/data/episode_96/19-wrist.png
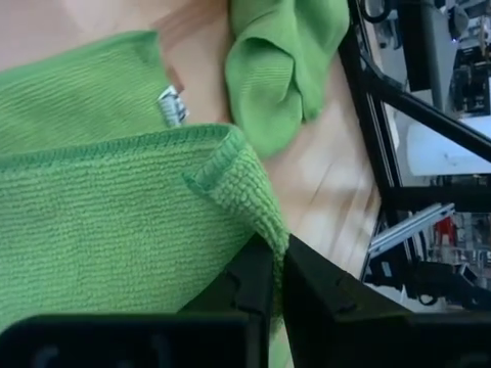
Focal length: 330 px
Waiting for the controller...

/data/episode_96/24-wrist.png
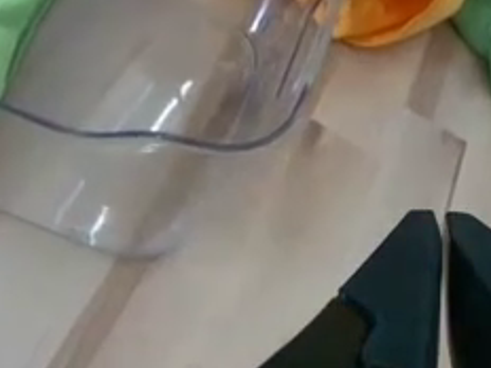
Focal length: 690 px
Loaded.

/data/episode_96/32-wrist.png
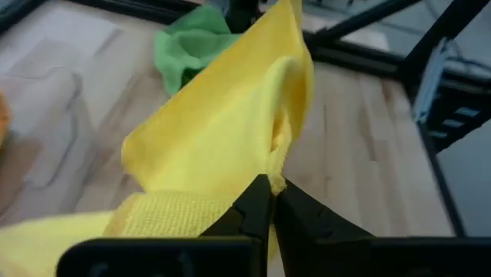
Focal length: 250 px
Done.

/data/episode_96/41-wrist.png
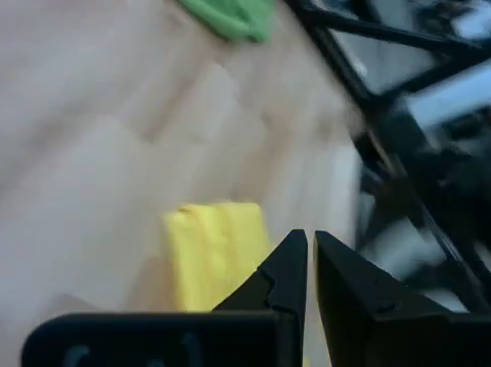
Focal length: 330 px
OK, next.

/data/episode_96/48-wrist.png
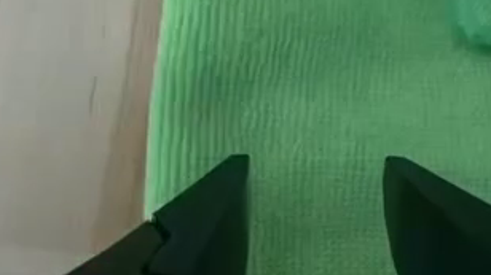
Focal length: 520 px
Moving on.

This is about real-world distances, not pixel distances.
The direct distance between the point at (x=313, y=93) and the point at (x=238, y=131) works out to 2.0 centimetres.
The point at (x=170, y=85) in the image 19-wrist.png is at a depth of 20.7 centimetres.
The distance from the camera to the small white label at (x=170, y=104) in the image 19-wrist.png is 20.6 centimetres.
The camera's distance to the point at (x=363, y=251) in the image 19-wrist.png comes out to 48.1 centimetres.
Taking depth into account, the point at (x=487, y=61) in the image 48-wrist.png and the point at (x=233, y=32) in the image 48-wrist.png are 6.3 centimetres apart.
